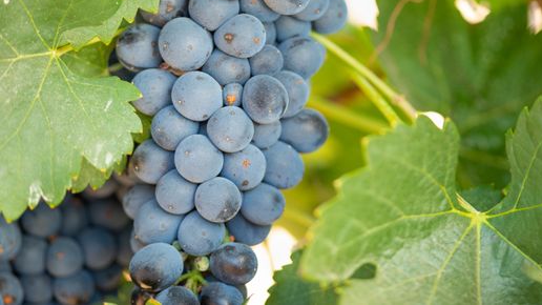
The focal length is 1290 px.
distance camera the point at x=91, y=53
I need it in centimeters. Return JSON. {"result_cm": 35.5}
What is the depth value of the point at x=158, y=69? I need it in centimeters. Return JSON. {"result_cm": 34.6}
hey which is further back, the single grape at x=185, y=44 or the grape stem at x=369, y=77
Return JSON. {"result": "grape stem"}
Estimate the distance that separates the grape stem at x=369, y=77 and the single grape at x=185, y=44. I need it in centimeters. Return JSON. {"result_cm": 7.6}
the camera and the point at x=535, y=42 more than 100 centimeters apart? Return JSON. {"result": false}
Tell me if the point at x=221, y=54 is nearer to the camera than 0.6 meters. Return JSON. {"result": true}
